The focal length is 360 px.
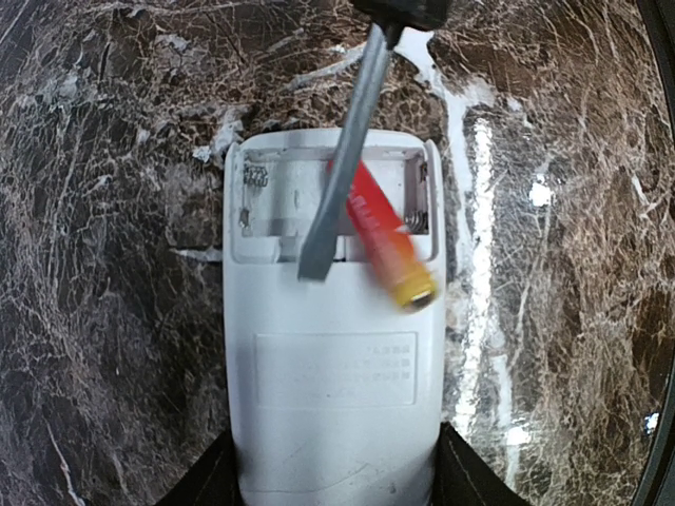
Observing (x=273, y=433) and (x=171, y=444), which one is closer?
(x=273, y=433)

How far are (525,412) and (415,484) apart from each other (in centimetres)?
4.3

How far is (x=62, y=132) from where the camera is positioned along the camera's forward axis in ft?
0.35

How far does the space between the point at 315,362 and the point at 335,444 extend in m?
0.02

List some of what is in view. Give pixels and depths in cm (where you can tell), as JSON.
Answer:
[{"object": "grey blade", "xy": [340, 170]}, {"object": "white remote control", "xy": [332, 390], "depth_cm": 8.0}]

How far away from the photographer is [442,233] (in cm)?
8.4

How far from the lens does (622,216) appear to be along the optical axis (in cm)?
9.4

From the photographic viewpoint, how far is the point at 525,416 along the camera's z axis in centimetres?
9.4

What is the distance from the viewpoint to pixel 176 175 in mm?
104

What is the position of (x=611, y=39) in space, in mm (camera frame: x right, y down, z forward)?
(114, -86, 96)

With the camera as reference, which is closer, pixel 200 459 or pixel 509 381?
pixel 200 459

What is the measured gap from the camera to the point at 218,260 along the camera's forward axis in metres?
0.10

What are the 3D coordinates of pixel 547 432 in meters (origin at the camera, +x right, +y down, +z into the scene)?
(0.071, 0.058, 0.093)

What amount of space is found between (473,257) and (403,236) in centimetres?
2.9

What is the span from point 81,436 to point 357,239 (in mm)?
125

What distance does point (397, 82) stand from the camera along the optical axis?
0.330ft

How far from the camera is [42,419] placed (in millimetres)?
104
